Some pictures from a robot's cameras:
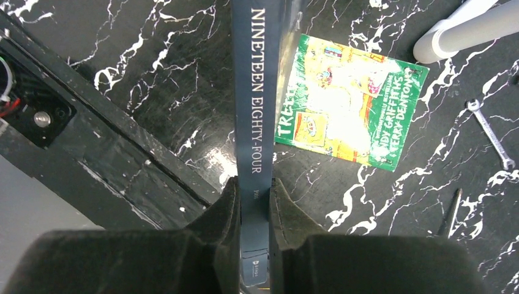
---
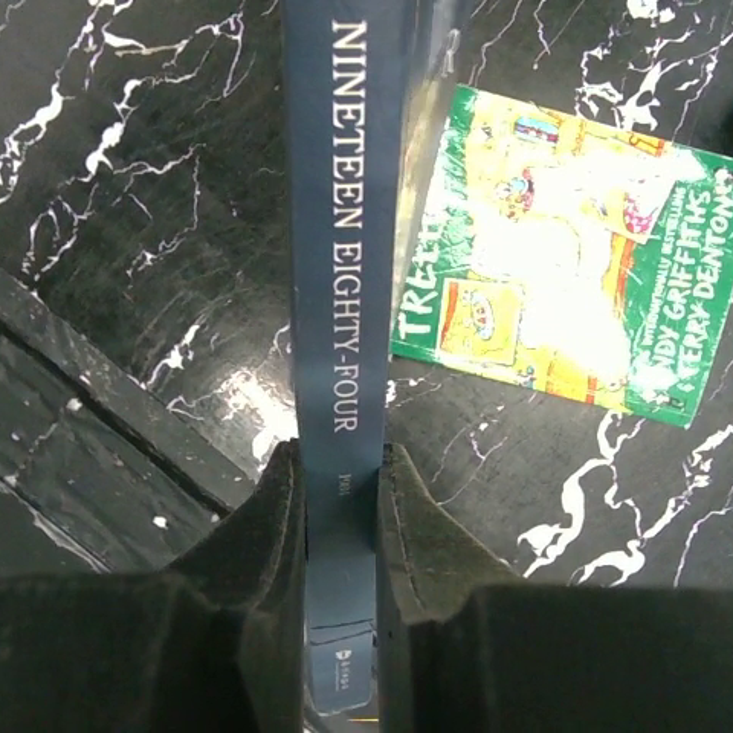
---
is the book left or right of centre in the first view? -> right
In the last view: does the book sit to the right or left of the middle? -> right
